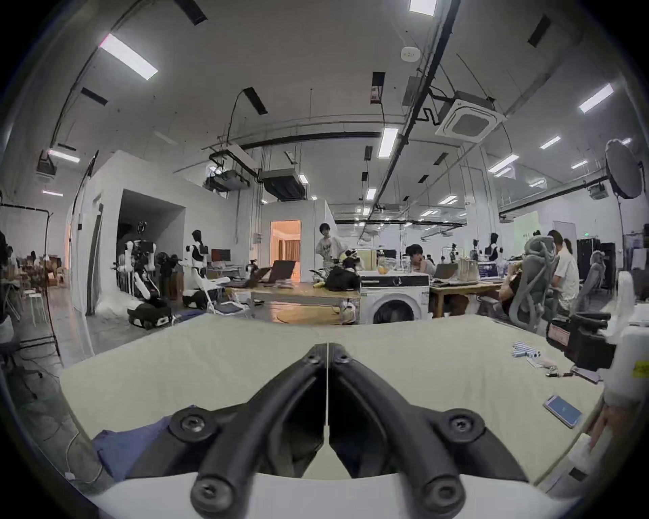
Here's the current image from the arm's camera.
Compute the norm of the vector from pixel (273, 177) to pixel (242, 153). Answer in metres. Answer in JSON.
Answer: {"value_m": 1.37}
Depth ordering question: pixel (206, 135) in front of pixel (242, 153) relative to the camera? Answer in JSON.
Answer: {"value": false}
camera to pixel (252, 220) distance pls
Answer in metres. Answer in JSON.
Answer: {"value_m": 6.00}
depth check: pixel (266, 210) vs pixel (273, 177), which is farther
Answer in JSON.
Answer: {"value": "pixel (266, 210)"}
